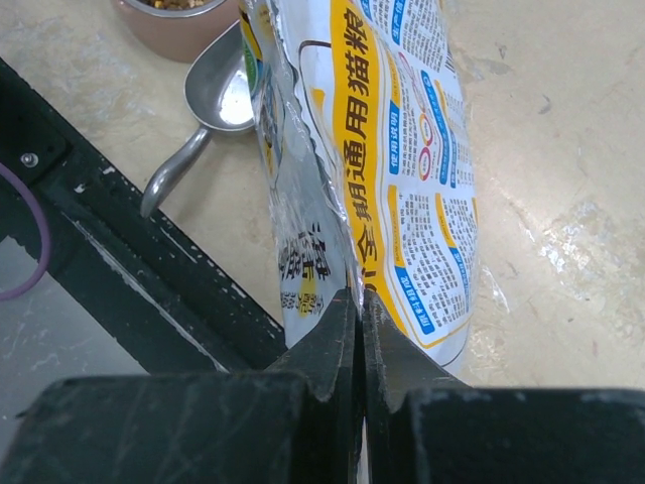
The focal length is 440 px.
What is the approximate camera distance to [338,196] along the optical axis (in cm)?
13.7

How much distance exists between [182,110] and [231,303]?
0.19 meters

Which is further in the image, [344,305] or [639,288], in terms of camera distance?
[639,288]

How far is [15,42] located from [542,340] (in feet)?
1.93

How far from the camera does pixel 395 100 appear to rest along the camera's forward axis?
0.20 m

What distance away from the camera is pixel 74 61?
450mm

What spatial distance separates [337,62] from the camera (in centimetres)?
16.0

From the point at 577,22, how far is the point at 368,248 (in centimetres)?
42.5

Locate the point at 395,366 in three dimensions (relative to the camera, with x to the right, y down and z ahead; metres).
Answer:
(0.014, 0.024, 0.083)

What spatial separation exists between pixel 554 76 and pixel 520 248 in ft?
0.59

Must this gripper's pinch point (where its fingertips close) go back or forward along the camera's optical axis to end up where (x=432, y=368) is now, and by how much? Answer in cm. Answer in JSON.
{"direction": "back", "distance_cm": 6.5}

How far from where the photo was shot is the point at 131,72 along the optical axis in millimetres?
446

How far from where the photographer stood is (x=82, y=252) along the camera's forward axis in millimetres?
427

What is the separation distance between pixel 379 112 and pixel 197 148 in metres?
0.26

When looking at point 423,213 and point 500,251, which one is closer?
point 423,213

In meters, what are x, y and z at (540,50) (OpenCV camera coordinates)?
(0.221, -0.194, 0.424)

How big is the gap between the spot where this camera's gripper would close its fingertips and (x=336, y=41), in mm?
103

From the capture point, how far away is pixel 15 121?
0.43 metres

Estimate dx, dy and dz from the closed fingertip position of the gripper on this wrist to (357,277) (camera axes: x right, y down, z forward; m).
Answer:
(-0.002, -0.018, -0.018)

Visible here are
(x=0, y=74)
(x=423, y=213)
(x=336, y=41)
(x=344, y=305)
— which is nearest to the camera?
(x=344, y=305)

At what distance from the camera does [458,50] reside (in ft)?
1.41

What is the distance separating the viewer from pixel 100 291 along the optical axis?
42.2 cm

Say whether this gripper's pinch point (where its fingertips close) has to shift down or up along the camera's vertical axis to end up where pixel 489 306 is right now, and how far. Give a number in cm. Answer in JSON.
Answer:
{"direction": "down", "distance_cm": 3.3}

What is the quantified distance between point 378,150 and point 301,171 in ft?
0.16

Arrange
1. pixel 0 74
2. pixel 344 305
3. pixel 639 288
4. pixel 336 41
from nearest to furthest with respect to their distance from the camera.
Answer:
pixel 344 305 < pixel 336 41 < pixel 639 288 < pixel 0 74

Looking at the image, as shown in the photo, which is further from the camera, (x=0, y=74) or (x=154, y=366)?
(x=0, y=74)

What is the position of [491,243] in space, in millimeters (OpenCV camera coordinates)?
(164, 1, 411)
